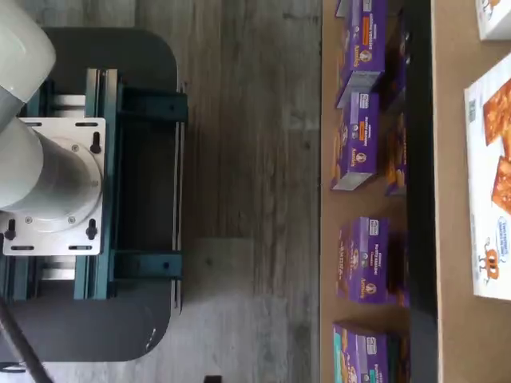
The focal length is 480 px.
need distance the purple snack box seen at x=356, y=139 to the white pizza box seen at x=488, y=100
Approximately 49.5cm.
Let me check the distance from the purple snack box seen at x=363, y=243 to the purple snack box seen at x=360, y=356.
About 17.3cm apart.
